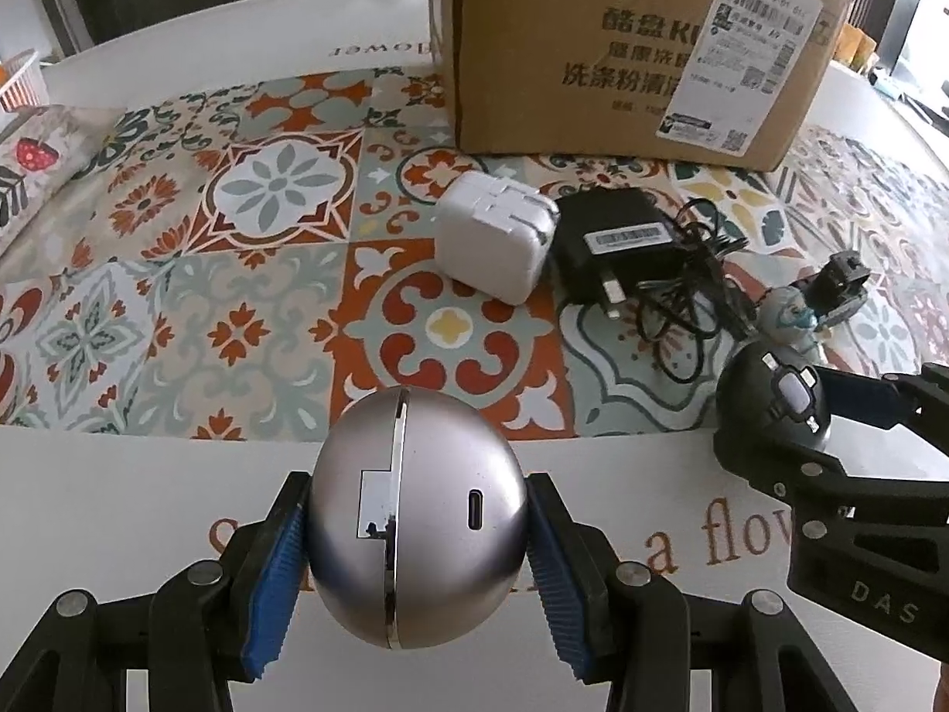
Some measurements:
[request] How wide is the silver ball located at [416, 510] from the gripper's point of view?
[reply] 1.9 in
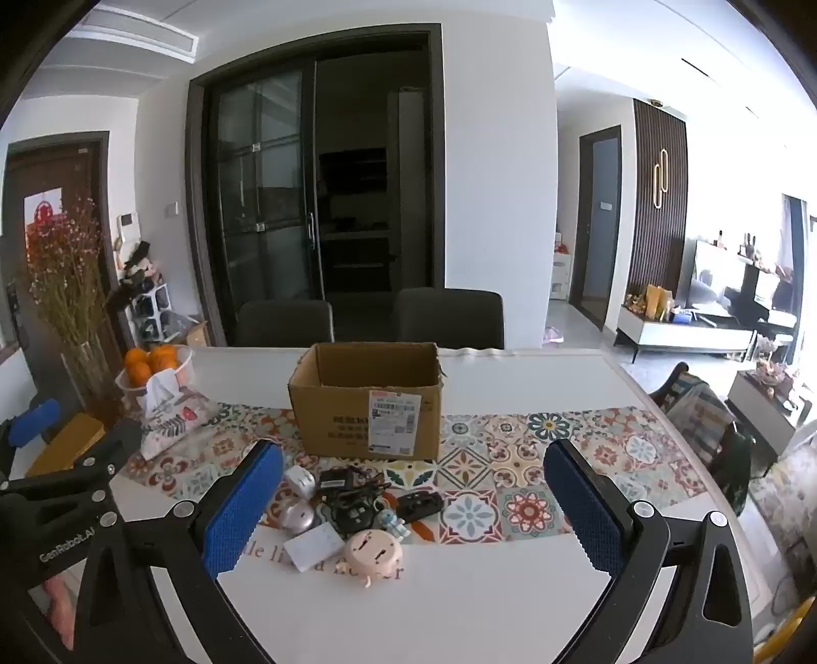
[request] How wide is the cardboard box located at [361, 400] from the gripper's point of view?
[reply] 9.1 in
